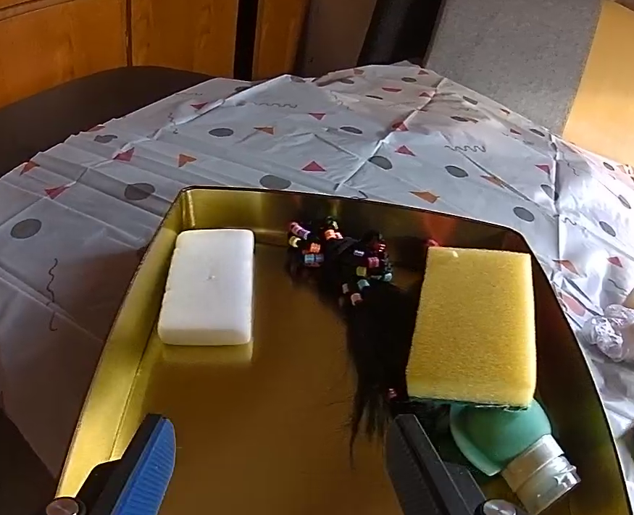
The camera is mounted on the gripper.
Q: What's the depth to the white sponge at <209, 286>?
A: I'd estimate 28.5 centimetres.
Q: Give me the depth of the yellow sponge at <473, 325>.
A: The yellow sponge at <473, 325> sits about 23.3 centimetres away.
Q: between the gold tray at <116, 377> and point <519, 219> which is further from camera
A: Point <519, 219> is further.
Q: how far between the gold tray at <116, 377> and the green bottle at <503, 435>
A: roughly 21.0 centimetres
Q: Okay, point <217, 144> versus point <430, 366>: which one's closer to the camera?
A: Going with point <430, 366>.
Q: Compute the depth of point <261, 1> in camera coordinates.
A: Around 108.7 centimetres.
